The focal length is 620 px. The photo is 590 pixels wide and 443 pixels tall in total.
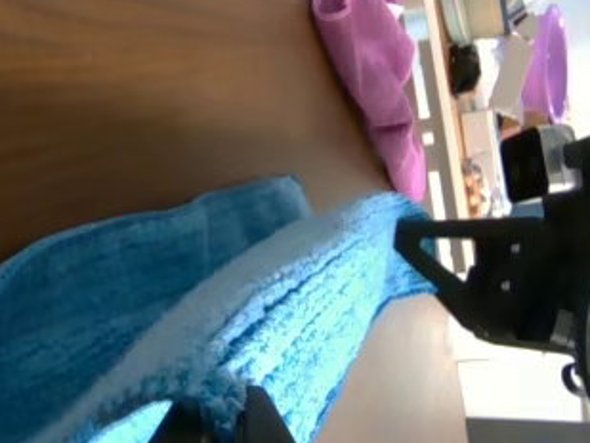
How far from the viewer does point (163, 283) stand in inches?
9.10

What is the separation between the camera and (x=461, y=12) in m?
1.223

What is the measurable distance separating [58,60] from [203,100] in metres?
0.101

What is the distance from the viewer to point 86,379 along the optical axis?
0.604 ft

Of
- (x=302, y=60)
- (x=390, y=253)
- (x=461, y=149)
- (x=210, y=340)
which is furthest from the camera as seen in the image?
(x=461, y=149)

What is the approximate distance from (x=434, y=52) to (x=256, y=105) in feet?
2.844

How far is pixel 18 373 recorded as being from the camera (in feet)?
0.533

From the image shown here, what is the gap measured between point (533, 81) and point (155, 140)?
5.062ft

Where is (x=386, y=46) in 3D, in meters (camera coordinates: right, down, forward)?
(0.077, -0.150, 0.540)

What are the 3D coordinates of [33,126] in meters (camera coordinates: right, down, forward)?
(-0.081, -0.029, 0.183)

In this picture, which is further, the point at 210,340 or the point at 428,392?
the point at 428,392

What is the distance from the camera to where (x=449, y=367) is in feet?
2.961

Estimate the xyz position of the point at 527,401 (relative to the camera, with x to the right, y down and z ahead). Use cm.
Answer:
(118.7, 92.8, 339.8)

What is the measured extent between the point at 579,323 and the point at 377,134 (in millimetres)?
294

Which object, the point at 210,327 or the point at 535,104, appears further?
the point at 535,104

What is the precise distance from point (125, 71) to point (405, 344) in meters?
0.489

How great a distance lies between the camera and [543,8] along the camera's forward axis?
1395 millimetres

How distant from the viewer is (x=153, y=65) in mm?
251

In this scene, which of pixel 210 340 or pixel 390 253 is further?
pixel 390 253

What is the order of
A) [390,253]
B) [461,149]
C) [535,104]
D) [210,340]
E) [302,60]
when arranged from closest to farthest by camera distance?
[210,340] → [390,253] → [302,60] → [461,149] → [535,104]

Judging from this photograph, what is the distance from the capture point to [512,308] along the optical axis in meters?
0.337

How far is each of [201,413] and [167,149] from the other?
0.614ft

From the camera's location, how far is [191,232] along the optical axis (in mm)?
254
